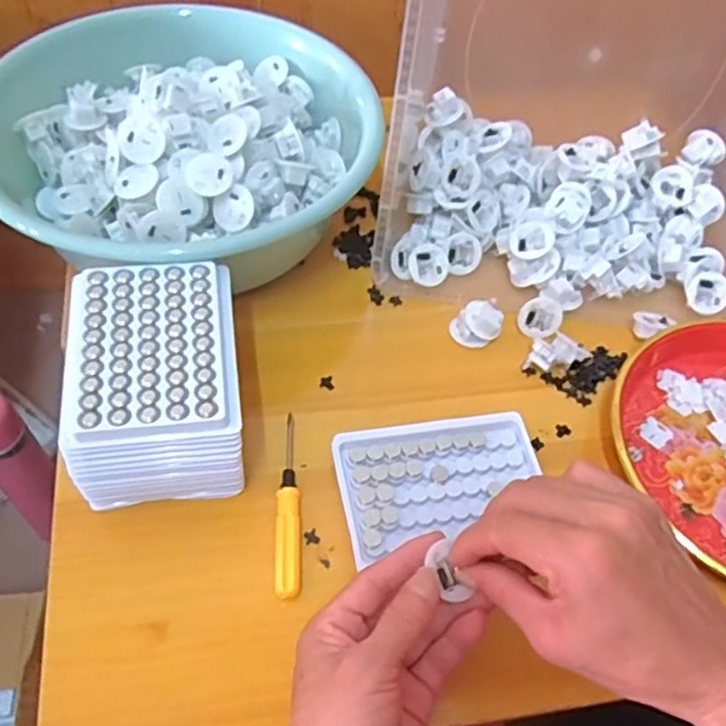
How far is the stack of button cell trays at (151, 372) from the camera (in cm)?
41.9
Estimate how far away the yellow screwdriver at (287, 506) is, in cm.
42.4
